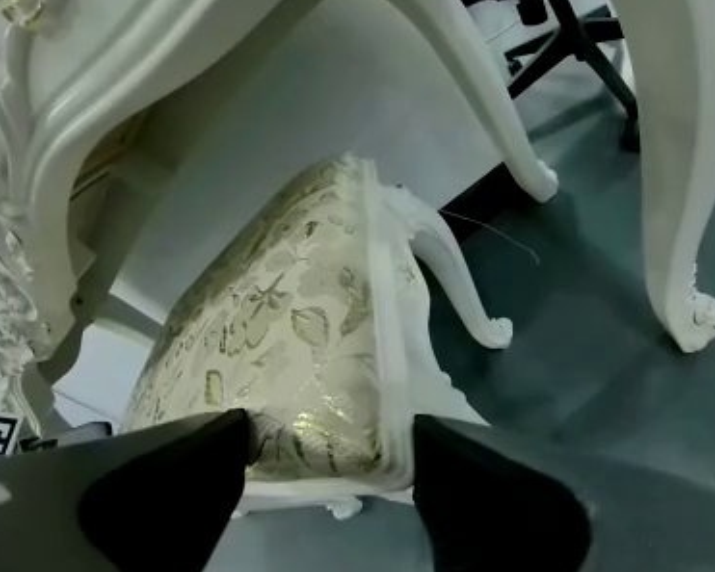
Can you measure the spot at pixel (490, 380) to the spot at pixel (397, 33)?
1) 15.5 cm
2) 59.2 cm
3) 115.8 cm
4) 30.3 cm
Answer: 2)
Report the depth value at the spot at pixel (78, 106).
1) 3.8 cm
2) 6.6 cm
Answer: 2)
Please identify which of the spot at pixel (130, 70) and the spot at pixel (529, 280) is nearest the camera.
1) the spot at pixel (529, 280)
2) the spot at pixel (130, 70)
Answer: 2)
